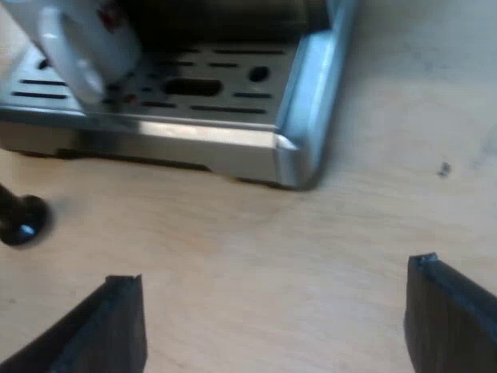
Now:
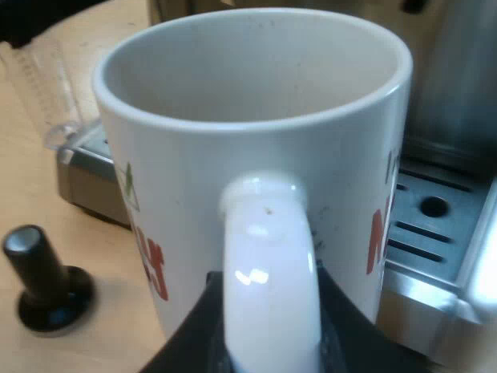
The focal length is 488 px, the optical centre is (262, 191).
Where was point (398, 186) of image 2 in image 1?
[236, 65]
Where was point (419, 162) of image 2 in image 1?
[250, 41]
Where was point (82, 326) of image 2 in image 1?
[45, 233]
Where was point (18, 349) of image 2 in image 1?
[6, 261]
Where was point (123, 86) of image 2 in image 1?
out of view
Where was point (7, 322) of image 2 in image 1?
out of view
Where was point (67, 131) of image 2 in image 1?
out of view
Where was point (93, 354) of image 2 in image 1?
[58, 248]
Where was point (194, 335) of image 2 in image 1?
on the gripper
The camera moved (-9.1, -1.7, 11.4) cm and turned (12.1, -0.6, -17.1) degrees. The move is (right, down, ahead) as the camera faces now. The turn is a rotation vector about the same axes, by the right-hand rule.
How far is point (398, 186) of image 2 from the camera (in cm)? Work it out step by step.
Match in image 1: (236, 65)
Lens distortion: small
With the camera's turn undone = (236, 65) rotated by (-12.1, 0.6, 17.1) degrees = (264, 168)
Shift in x = 264 - 398 = -134 px
Pixels from centre = 264 - 262 = 2 px
Depth = (focal length * move right - pixels from centre * move ahead) / shift = (488 * (-9.1) - 2 * 11.4) / (-134) = (-4440.8 - 22.8) / (-134) = -4463.6 / (-134) = 33.3 cm
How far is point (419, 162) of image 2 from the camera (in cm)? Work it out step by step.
Match in image 1: (250, 41)
Lens distortion: small
With the camera's turn undone = (250, 41) rotated by (-12.1, 0.6, 17.1) degrees = (283, 151)
Shift in x = 283 - 419 = -136 px
Pixels from centre = 283 - 262 = 21 px
Depth = (focal length * move right - pixels from centre * move ahead) / shift = (488 * (-9.1) - 21 * 11.4) / (-136) = (-4440.8 - 239.4) / (-136) = -4680.2 / (-136) = 34.4 cm
